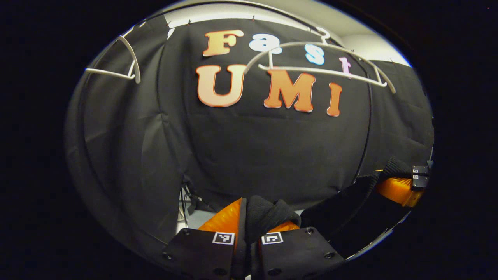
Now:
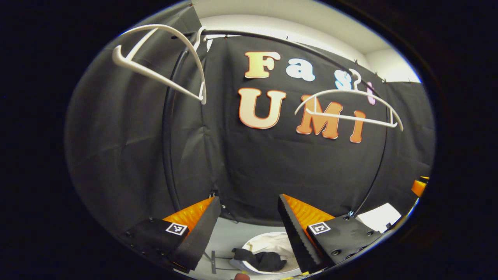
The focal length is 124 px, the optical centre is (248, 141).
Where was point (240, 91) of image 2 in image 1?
[198, 70]
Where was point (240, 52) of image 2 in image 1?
[200, 34]
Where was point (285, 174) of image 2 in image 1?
[258, 156]
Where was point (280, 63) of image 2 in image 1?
[243, 39]
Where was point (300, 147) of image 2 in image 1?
[271, 123]
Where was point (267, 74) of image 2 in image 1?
[227, 50]
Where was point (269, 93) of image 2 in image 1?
[229, 68]
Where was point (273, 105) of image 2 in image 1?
[235, 79]
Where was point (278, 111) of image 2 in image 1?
[241, 85]
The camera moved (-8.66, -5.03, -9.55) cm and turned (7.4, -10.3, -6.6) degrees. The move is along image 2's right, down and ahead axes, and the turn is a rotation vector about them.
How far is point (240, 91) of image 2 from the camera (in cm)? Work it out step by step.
Match in image 1: (198, 70)
Lens distortion: too large to triangulate
Estimated depth: about 84.3 cm
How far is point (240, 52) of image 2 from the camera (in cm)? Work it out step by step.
Match in image 1: (200, 34)
Lens distortion: too large to triangulate
Estimated depth: about 76.9 cm
